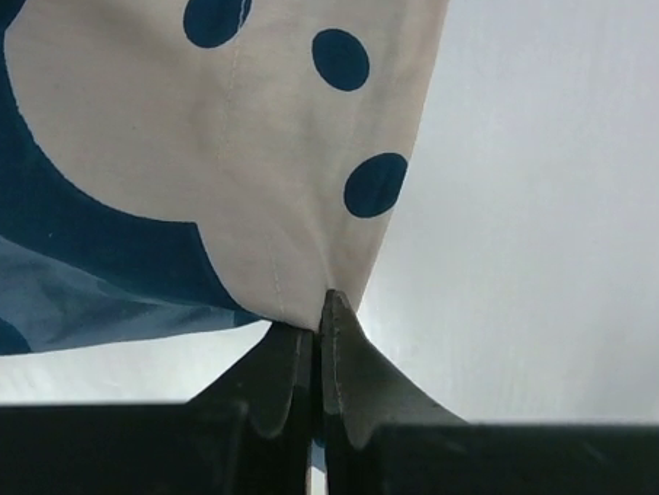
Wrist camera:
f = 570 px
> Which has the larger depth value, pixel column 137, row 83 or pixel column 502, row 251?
Pixel column 502, row 251
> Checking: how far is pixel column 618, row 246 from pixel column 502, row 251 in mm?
54mm
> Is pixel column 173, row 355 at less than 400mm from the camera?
Yes
